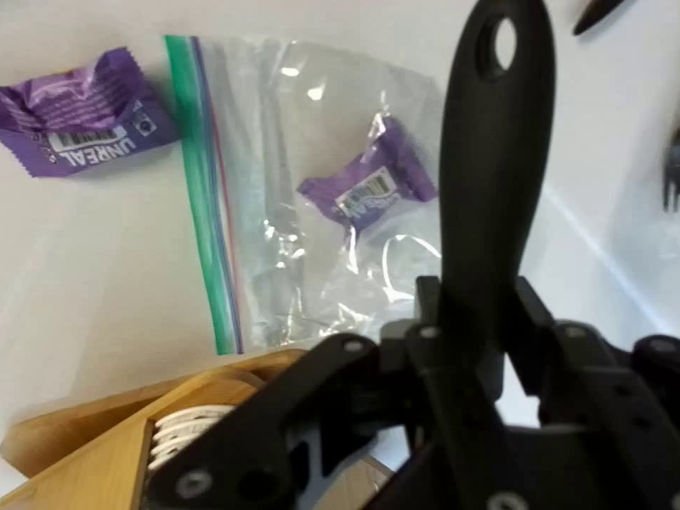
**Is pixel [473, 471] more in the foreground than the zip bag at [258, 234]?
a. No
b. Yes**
b

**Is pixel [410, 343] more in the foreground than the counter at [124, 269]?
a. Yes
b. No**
a

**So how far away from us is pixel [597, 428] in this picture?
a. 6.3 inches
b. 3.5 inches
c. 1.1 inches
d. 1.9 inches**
b

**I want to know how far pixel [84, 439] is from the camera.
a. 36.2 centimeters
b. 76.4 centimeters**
a

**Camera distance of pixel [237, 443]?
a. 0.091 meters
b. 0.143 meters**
a

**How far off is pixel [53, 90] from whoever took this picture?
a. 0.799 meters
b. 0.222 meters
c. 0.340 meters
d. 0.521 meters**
b

